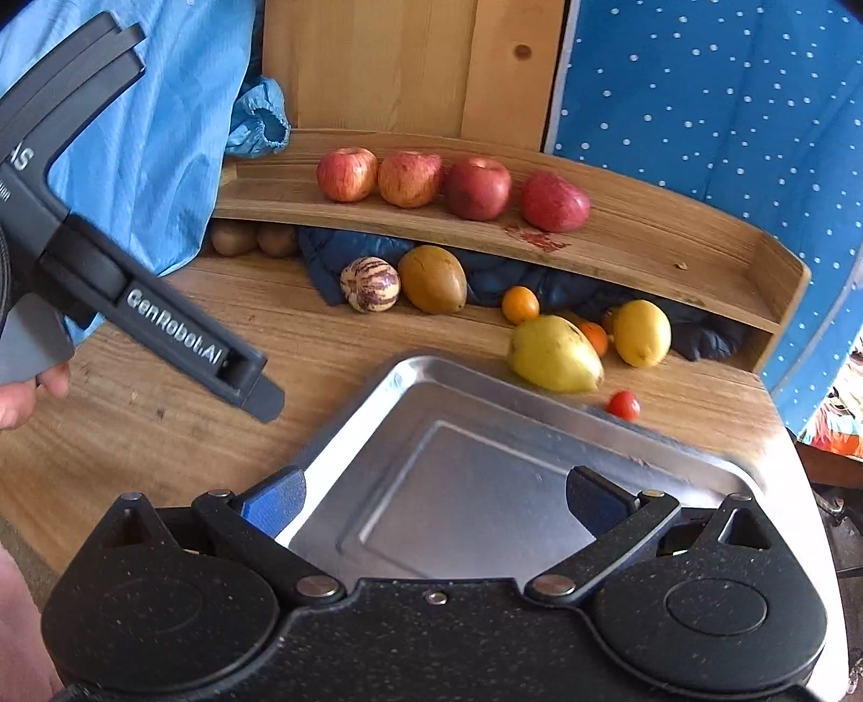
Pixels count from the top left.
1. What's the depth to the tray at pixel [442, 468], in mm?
About 242 mm from the camera.
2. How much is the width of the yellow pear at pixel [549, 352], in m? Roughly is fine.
0.07 m wide.
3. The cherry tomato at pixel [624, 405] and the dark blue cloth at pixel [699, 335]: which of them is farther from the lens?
The dark blue cloth is the farther one.
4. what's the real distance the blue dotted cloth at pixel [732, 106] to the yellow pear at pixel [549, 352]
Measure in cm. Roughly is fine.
Looks like 36 cm.
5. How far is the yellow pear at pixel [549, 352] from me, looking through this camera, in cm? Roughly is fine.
Around 27 cm.
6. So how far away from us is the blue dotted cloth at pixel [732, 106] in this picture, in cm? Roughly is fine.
That's 27 cm.
